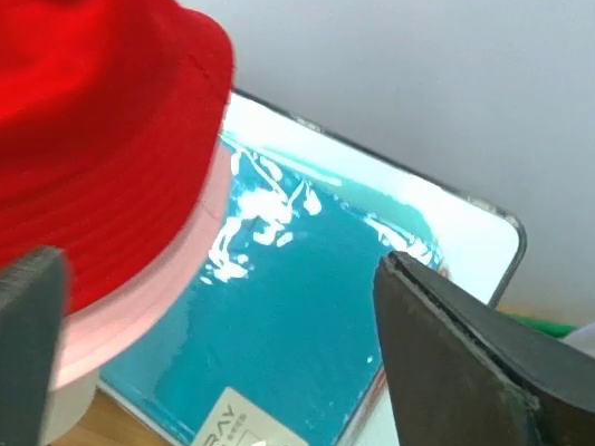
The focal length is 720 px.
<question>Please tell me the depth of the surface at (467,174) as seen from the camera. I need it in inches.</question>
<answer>27.8 inches</answer>
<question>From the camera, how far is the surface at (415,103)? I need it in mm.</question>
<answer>675 millimetres</answer>
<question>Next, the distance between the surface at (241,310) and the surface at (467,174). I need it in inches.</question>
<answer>10.3 inches</answer>
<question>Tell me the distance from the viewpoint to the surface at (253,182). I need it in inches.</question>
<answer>24.6 inches</answer>
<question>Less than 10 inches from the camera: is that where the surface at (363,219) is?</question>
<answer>no</answer>
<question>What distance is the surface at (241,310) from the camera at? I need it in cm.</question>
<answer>59.7 centimetres</answer>
